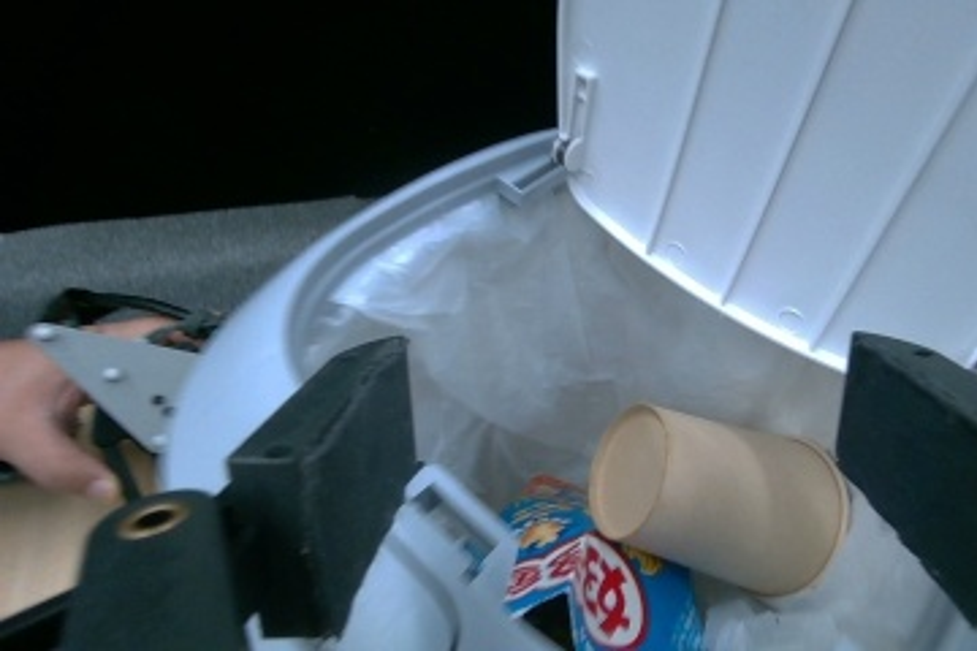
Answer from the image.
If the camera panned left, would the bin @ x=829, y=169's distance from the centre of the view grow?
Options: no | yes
yes
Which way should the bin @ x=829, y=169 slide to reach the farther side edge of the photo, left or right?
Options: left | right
left
